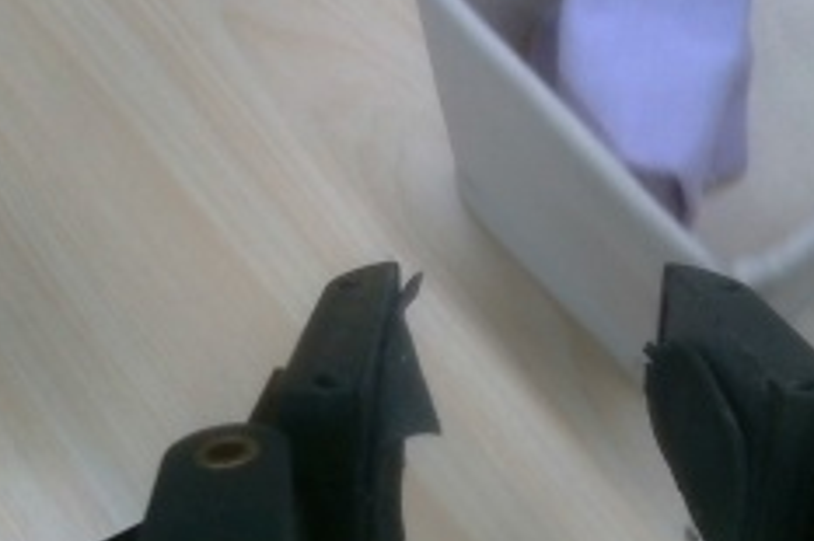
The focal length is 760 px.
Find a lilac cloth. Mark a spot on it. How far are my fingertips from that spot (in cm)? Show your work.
Where the fingertips would meet: at (519, 316), depth ≈ 11.2 cm
Lilac cloth: at (655, 12), depth ≈ 15.9 cm
Ahead = object depth - fingertip depth = 15.9 - 11.2 = 4.7 cm
Right of the fingertips ≈ 3.2 cm
Down from the fingertips ≈ -6.1 cm
Straight-line distance = √(ahead² + right² + down²) = √(4.7² + 3.2² + (-6.1)²) = 8.3 cm
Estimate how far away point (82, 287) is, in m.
0.260
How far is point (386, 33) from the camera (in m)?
0.273
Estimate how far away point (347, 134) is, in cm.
26.4
